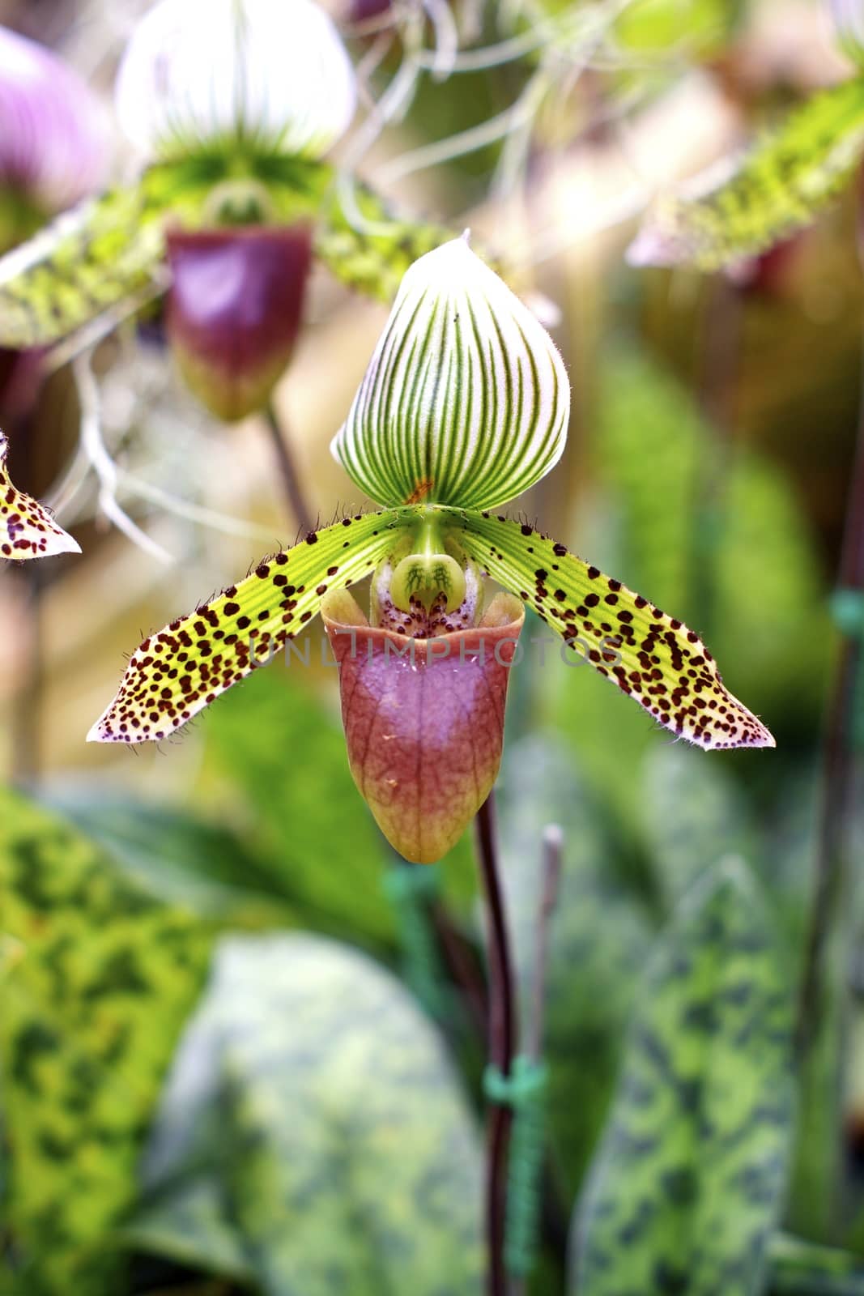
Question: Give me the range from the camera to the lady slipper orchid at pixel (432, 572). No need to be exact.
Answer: 27 cm

